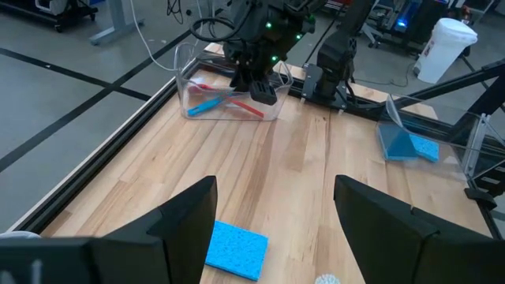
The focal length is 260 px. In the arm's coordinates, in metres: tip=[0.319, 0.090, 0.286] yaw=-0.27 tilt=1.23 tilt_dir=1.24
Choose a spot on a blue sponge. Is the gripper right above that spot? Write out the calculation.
Blue sponge: at (237, 248)
Where the gripper would land: below the image
Error right in the image ≈ 0.007 m
Error up in the image ≈ 0.115 m
Image right, in the arm's axes = (cos(yaw), sin(yaw)) = (cos(-0.27), sin(-0.27)) = (0.964, -0.267)
Image up, in the arm's axes = (-sin(yaw), cos(yaw)) = (0.267, 0.964)
Move = error right × image right + error up × image up = 0.007 × (0.964, -0.267) + 0.115 × (0.267, 0.964) = (0.037, 0.109) m
New position = tip + move = (0.319, 0.090) + (0.037, 0.109) = (0.356, 0.199) m
Length of the move = √(0.037² + 0.109²) = 0.115 m
Lined up (within 0.02 m)? 0.115 ≥ 0.02, so no
